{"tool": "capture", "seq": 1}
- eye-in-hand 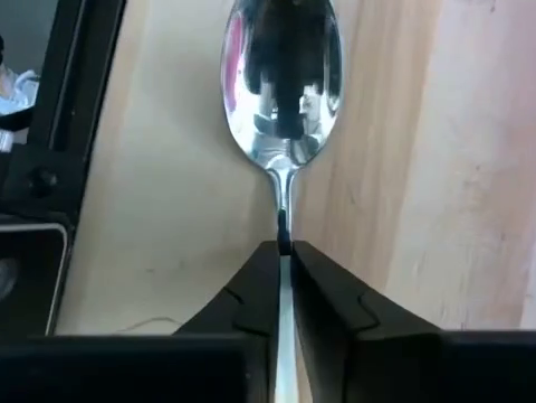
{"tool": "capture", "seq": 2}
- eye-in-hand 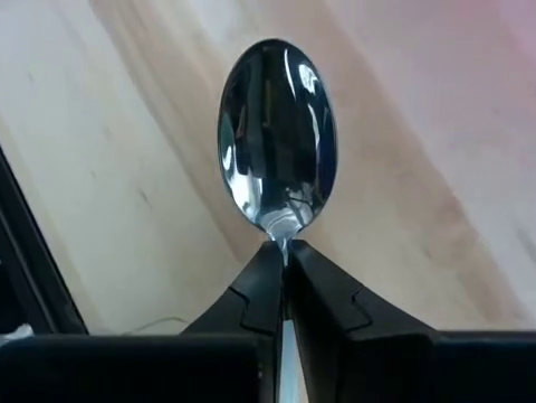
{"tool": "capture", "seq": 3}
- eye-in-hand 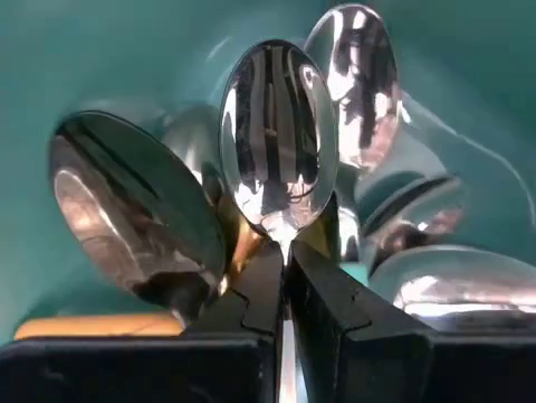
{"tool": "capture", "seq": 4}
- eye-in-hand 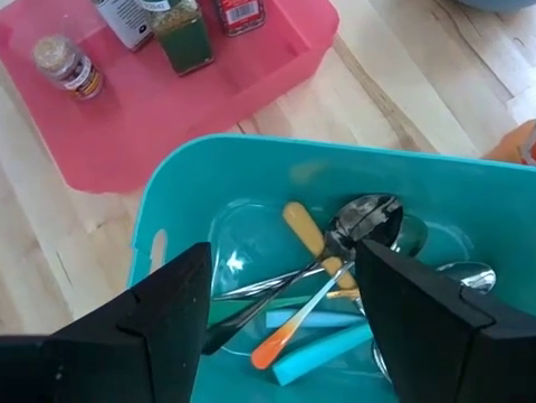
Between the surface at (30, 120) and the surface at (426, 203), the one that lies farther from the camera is the surface at (30, 120).
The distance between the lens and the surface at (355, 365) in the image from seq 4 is 12.0 inches.
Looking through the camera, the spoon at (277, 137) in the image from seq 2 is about 4.0 inches away.
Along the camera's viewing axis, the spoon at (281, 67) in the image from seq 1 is 3.9 inches out.
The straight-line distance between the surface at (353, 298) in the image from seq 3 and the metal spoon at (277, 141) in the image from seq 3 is 1.9 inches.
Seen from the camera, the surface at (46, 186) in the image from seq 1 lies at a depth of 3.9 inches.
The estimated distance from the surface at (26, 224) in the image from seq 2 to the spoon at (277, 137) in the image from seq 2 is 4.2 inches.
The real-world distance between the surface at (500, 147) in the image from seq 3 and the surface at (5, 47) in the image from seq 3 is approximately 7.3 inches.
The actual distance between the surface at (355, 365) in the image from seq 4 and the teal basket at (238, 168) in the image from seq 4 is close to 7.5 inches.
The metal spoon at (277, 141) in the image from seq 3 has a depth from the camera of 4.0 inches.
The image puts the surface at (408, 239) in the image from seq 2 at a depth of 4.9 inches.
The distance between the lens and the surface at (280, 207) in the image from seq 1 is 4.2 inches.
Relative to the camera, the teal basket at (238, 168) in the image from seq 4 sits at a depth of 10.4 inches.
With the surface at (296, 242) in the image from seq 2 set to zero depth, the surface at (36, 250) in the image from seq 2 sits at 1.3 inches.
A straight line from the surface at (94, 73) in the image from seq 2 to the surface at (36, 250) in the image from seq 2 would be 2.9 inches long.
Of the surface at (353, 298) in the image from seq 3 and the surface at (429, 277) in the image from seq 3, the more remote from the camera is the surface at (429, 277) in the image from seq 3.
